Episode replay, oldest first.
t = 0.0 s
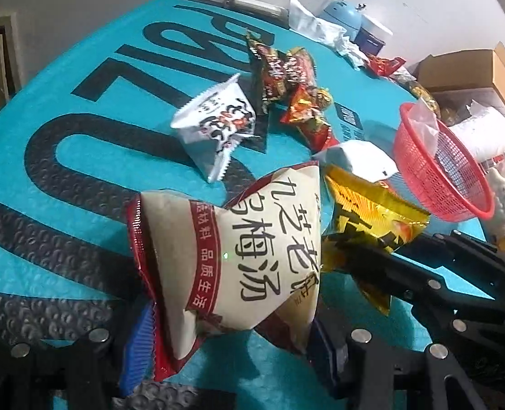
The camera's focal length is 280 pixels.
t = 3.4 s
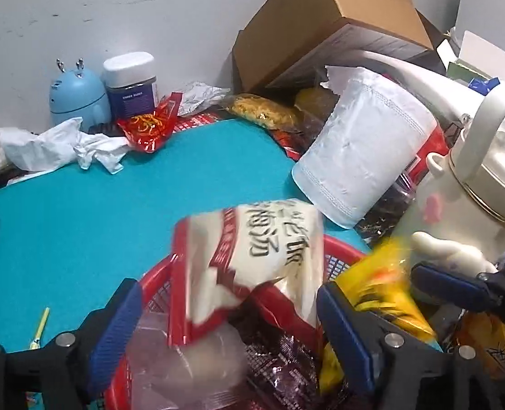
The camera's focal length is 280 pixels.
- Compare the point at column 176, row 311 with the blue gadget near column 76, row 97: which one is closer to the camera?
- The point at column 176, row 311
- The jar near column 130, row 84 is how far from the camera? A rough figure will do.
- 31 centimetres
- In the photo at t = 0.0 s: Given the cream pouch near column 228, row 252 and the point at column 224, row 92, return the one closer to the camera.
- The cream pouch near column 228, row 252
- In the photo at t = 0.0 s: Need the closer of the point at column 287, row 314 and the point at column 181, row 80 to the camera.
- The point at column 287, row 314
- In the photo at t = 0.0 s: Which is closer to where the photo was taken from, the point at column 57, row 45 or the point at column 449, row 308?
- The point at column 449, row 308
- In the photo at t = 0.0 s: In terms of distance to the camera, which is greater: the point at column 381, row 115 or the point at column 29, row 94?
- The point at column 381, row 115
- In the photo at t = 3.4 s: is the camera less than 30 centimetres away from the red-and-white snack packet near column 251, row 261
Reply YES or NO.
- YES
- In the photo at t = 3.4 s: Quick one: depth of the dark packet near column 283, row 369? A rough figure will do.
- 15 centimetres
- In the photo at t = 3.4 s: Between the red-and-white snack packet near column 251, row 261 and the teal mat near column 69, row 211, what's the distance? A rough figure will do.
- 23 centimetres
